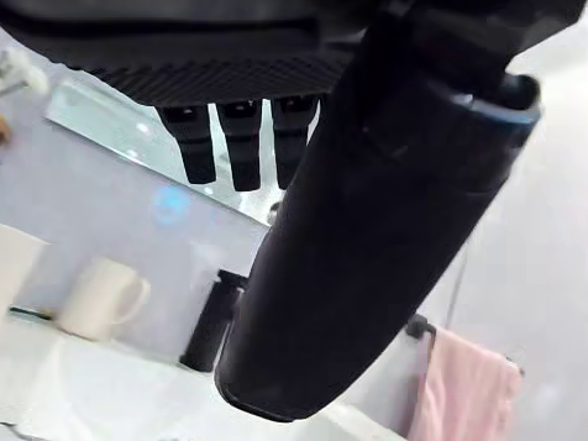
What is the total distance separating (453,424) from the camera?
0.86 meters

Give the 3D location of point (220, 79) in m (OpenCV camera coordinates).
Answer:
(-0.012, -0.023, 0.063)

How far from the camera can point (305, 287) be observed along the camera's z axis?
58 millimetres

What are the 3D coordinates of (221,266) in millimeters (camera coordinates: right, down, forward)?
(-141, 91, 728)

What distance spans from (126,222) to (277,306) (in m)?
0.67

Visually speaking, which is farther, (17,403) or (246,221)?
(246,221)

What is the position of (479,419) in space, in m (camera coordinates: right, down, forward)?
(0.438, 0.469, 0.868)

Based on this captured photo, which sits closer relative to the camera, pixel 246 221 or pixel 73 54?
pixel 73 54

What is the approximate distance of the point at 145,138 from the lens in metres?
0.68

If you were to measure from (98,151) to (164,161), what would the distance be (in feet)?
0.36

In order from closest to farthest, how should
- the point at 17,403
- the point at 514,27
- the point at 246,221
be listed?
the point at 514,27, the point at 17,403, the point at 246,221

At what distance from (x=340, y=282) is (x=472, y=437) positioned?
40.42 inches

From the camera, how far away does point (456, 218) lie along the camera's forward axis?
53 mm

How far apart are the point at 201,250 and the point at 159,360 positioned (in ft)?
0.69

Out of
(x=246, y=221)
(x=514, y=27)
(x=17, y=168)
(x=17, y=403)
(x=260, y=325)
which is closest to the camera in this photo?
(x=514, y=27)

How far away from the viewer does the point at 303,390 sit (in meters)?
0.07

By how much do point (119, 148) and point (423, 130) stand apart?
2.296 ft

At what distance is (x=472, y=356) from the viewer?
96.6 cm

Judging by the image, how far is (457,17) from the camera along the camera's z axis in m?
0.04

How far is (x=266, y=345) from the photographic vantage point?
0.213 ft

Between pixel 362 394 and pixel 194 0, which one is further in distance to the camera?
pixel 362 394

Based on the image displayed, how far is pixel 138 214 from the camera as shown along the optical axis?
675mm

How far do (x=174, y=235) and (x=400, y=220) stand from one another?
0.69 metres
